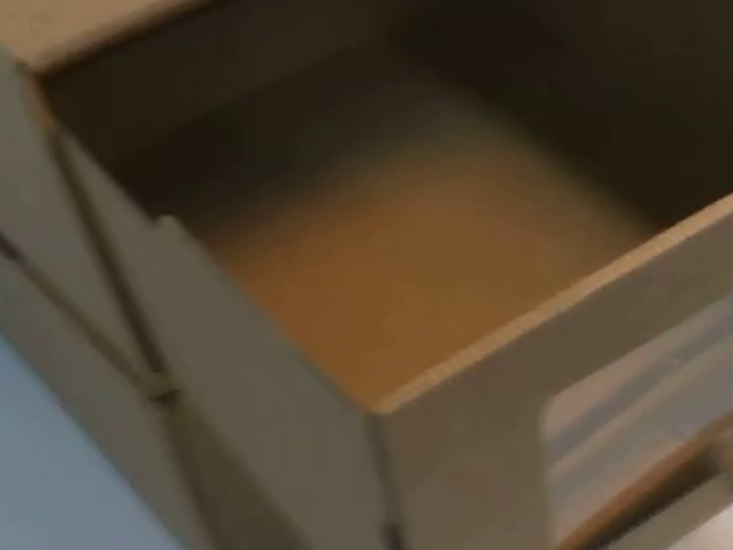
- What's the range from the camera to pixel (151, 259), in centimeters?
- Its depth is about 32.9 centimeters.
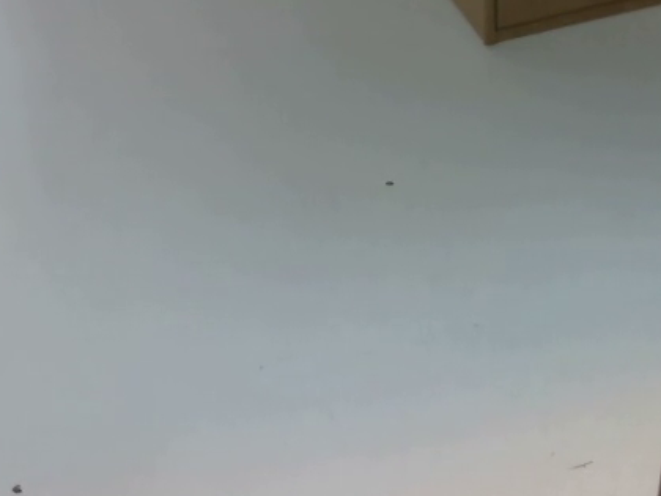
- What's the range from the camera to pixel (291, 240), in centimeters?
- Its depth is about 30.2 centimeters.
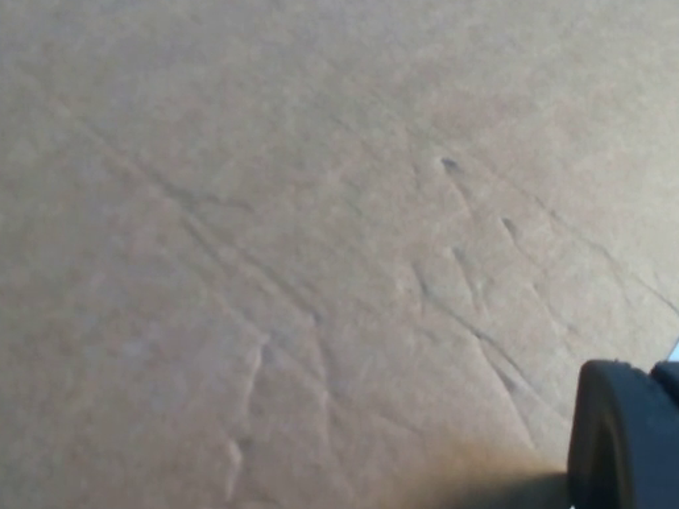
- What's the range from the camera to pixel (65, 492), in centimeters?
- Its depth is about 9.6 centimeters.
